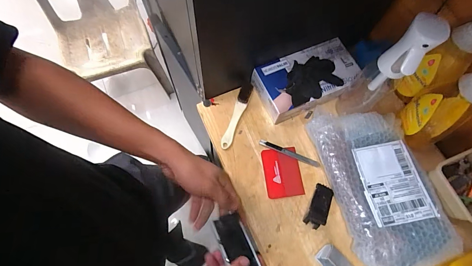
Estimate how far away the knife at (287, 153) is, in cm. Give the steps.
Opposite edges: (259, 141), (320, 165)
Physical size across the line of sight: about 14.1 cm
Size in pixels = sqrt((320 - 259)^2 + (165 - 141)^2) = 66 px
Focal length: about 270 px
Distance = focal length * physical size / size in pixels = 270 * 14.1 / 66 = 57.7 cm
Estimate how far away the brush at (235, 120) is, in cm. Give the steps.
Opposite edges: (249, 82), (224, 150)
Physical size across the line of sight: about 16.0 cm
Size in pixels = sqrt((249 - 224)^2 + (150 - 82)^2) = 72 px
Distance = focal length * physical size / size in pixels = 270 * 16.0 / 72 = 60.0 cm
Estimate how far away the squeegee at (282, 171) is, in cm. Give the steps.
Opposite edges: (270, 149), (279, 199)
Physical size across the line of sight: about 10.5 cm
Size in pixels = sqrt((279 - 270)^2 + (199 - 149)^2) = 51 px
Distance = focal length * physical size / size in pixels = 270 * 10.5 / 51 = 55.6 cm
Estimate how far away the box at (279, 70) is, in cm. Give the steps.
Opposite edges: (259, 98), (351, 55)
Physical size across the line of sight: about 22.9 cm
Size in pixels = sqrt((351 - 259)^2 + (98 - 55)^2) = 102 px
Distance = focal length * physical size / size in pixels = 270 * 22.9 / 102 = 60.6 cm
